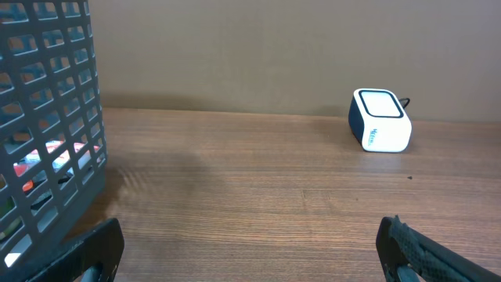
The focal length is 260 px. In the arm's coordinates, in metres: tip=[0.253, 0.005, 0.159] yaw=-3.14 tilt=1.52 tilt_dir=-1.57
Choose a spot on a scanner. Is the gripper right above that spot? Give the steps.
Scanner: pixel (379, 120)
Spot straight below the gripper: below the picture
Error right in the picture: about 0.238 m
Error up in the picture: about 0.359 m
Picture right, in the arm's axes = (cos(yaw), sin(yaw)) = (cos(-3.14), sin(-3.14)) = (-1.000, -0.002)
Picture up, in the arm's axes = (-sin(yaw), cos(yaw)) = (0.002, -1.000)
Move = error right * picture right + error up * picture up = 0.238 * (-1.000, -0.002) + 0.359 * (0.002, -1.000) = (-0.237, -0.359) m
New position = tip + move = (0.253, 0.005) + (-0.237, -0.359) = (0.016, -0.354) m
Distance to move = sqrt((-0.237)^2 + (-0.359)^2) = 0.430 m
Lined up (within 0.02 m)? 0.430 >= 0.02, so no
